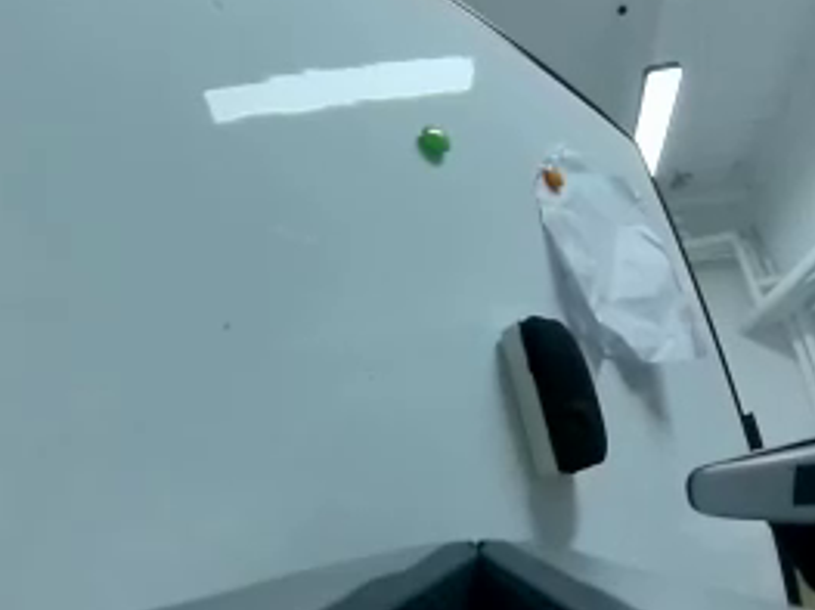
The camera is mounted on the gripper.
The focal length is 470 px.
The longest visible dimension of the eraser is 11.0 centimeters.
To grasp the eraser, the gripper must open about 5.8 centimeters.
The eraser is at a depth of 30.3 centimeters.
